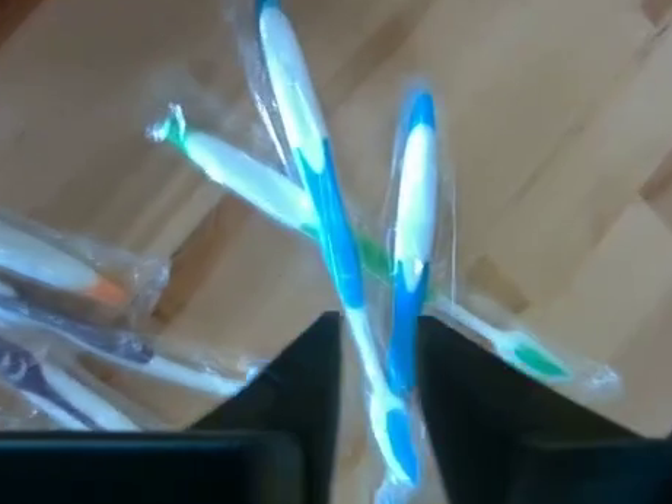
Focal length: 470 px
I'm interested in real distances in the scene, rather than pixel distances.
- What's the distance between the spot at pixel (319, 249) and the spot at pixel (513, 61)? A rough figure will do. Tell me briefly.
- That's roughly 11 centimeters.
- Are the camera and the spot at pixel (236, 185) less than 30 centimeters apart? Reply YES or NO.
- YES
- Please tell me the depth of the spot at pixel (123, 172) as seen from the camera. A rough figure will do. Tell me briefly.
- 16 centimeters from the camera.
